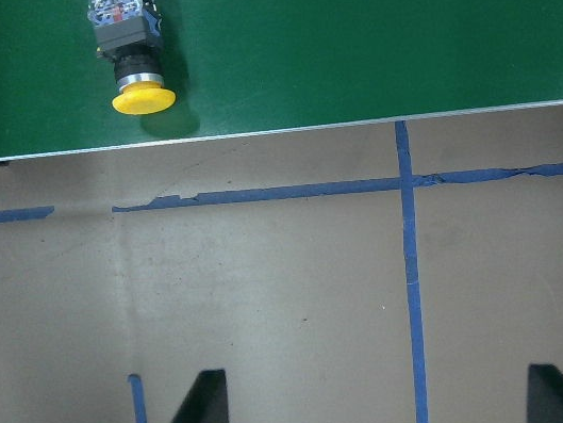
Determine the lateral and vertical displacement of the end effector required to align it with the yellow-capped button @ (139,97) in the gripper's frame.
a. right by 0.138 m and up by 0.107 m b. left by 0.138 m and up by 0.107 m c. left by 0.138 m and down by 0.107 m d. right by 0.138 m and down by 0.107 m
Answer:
b
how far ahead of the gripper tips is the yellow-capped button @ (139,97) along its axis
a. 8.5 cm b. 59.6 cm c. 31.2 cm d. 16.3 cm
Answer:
d
